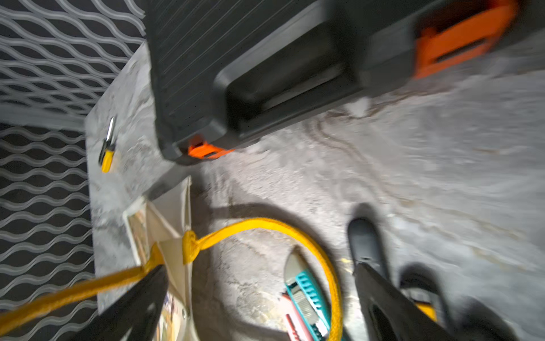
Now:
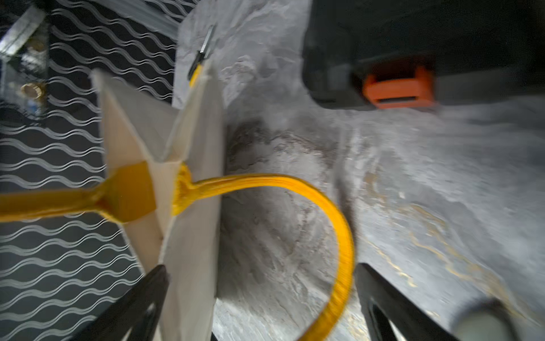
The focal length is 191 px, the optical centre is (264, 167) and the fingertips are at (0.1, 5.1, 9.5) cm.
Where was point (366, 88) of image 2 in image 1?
[190, 153]
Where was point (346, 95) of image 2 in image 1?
[185, 157]
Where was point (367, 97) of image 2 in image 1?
[196, 156]
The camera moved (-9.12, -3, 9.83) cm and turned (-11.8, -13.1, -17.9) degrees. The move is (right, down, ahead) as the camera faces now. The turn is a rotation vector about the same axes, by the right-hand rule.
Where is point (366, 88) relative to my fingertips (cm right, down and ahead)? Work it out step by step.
Match in image 1: (190, 153)
Lens distortion: small
With the camera's turn undone = (190, 153) rotated by (11.8, 13.1, 17.9) degrees = (248, 99)
Disparity in x = 248 - 366 = -118 px
Pixels from centre = 248 - 264 = -16 px
Depth = (focal length × move right - pixels from centre × move ahead) / disparity = (191 × (-9.12) - (-16) × 9.83) / (-118) = (-1741.92 - (-157.28)) / (-118) = -1584.64 / (-118) = 13.4 cm
Right of the camera ≈ 7.2 cm
Down from the camera ≈ -5.2 cm
From the fingertips = (right, down, depth) - fingertips = (7.2, -5.2, 13.4) - (0.1, 5.1, 9.5) = (7.1, -10.3, 3.9) cm
Between the fingers? no
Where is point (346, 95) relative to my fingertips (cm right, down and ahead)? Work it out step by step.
Match in image 1: (185, 157)
Lens distortion: small
With the camera's turn undone = (185, 157) rotated by (11.8, 13.1, 17.9) degrees = (242, 102)
Disparity in x = 242 - 346 = -104 px
Pixels from centre = 242 - 264 = -22 px
Depth = (focal length × move right - pixels from centre × move ahead) / disparity = (191 × (-9.12) - (-22) × 9.83) / (-104) = (-1741.92 - (-216.26)) / (-104) = -1525.66 / (-104) = 14.7 cm
Right of the camera ≈ 6.2 cm
Down from the camera ≈ -5.2 cm
From the fingertips = (right, down, depth) - fingertips = (6.2, -5.2, 14.7) - (0.1, 5.1, 9.5) = (6.1, -10.3, 5.2) cm
Between the fingers? no
